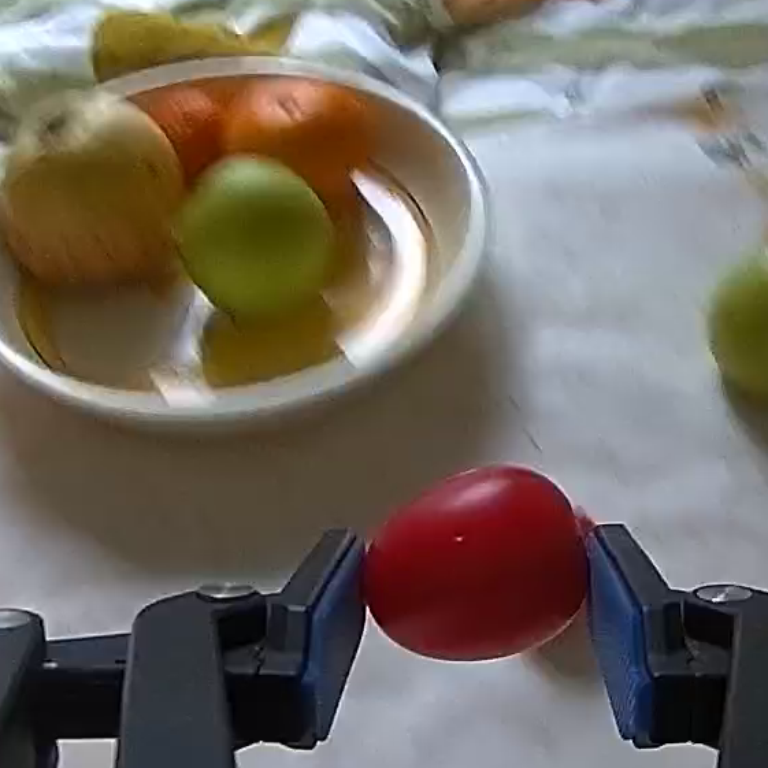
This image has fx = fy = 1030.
### Distance between the green apple near (252, 234) and the yellow pear near (92, 173) please
Reply in plain English.
Measured point to point, the green apple near (252, 234) and the yellow pear near (92, 173) are 6.3 cm apart.

### From this photo, how wide is the green apple near (252, 234)? Reply in plain English.
The green apple near (252, 234) has a width of 5.6 cm.

